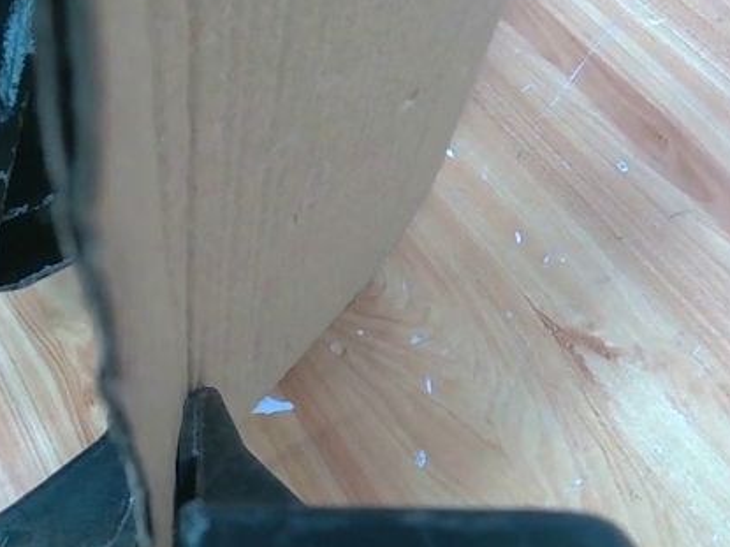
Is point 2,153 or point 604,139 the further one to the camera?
point 604,139

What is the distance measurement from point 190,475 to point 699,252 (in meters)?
0.194

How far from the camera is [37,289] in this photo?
0.756 feet

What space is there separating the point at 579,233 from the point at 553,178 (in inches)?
0.77

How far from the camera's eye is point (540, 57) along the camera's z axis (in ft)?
0.883

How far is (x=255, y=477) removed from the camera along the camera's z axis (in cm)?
9.3

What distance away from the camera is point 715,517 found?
8.42 inches

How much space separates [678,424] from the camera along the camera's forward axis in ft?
0.731

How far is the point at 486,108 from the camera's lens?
261 millimetres

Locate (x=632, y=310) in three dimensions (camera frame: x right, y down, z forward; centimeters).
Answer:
(7.5, 1.1, 23.6)

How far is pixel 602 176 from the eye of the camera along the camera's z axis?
252mm

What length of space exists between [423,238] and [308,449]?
2.93 inches

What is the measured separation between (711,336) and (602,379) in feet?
0.108

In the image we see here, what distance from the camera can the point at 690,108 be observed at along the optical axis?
263 millimetres

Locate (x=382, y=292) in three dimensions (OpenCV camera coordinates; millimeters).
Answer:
(4, 6, 235)

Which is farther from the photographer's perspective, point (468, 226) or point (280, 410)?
point (468, 226)

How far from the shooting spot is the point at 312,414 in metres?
0.219

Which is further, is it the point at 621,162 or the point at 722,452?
the point at 621,162

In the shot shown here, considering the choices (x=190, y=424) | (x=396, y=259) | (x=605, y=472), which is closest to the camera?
(x=190, y=424)

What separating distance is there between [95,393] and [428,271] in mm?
108

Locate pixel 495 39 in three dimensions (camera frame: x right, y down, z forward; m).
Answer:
(0.042, -0.079, 0.271)

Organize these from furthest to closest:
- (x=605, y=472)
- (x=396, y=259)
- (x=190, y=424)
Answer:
1. (x=396, y=259)
2. (x=605, y=472)
3. (x=190, y=424)
